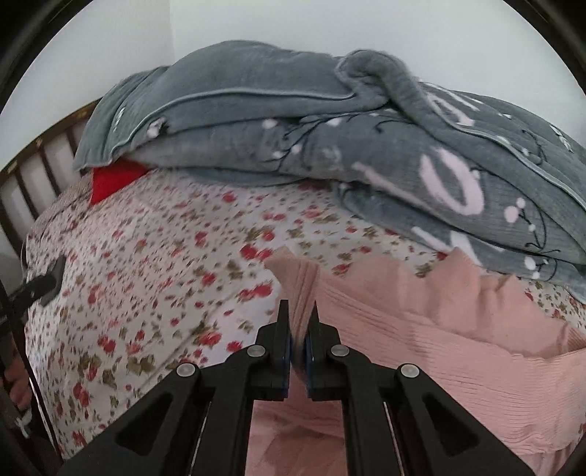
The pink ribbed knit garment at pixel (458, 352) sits 5.1 in from the camera.
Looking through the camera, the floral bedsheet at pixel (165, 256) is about 11.0 in away.
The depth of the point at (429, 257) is 9.8 in.
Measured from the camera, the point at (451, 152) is 8.3 in away.
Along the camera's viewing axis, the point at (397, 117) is 9.7 in out.
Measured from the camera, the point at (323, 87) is 11.0 in away.
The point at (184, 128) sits 12.9 in from the camera.
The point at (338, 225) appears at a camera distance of 12.1 in.
